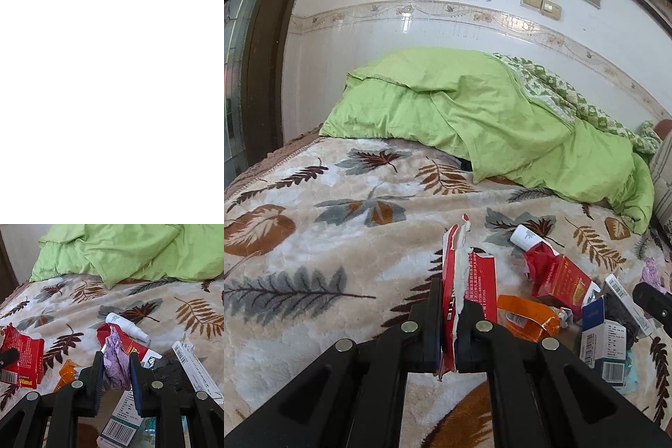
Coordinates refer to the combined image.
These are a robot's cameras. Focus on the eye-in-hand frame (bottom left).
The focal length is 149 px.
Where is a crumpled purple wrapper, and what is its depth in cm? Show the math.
Position in the image: (116, 367)
Edges: (104, 359), (129, 357)
Apparent size = sqrt((129 - 104)^2 + (359 - 357)^2) = 25 px
Physical size ≈ 1.9 cm
Depth = focal length * physical size / apparent size = 149 * 1.9 / 25 = 11.3 cm
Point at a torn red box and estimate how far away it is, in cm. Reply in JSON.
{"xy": [25, 360], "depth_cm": 18.3}
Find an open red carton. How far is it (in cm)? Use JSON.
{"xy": [137, 347], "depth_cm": 21.9}
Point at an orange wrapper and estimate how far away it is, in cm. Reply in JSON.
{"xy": [66, 373], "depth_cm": 17.8}
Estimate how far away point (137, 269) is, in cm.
47.2
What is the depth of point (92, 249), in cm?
47.6
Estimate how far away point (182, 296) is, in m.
0.38
